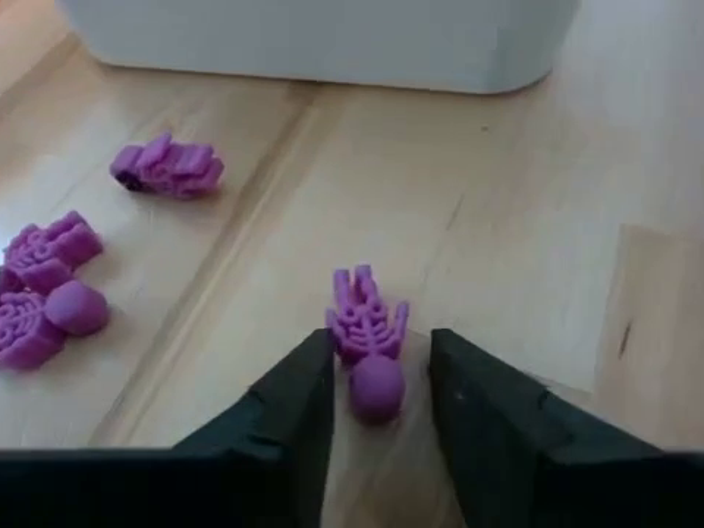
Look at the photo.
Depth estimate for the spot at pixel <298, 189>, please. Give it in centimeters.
13.3 cm
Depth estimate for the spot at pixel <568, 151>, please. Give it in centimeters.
13.1 cm
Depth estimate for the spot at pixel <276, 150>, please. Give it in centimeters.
14.2 cm
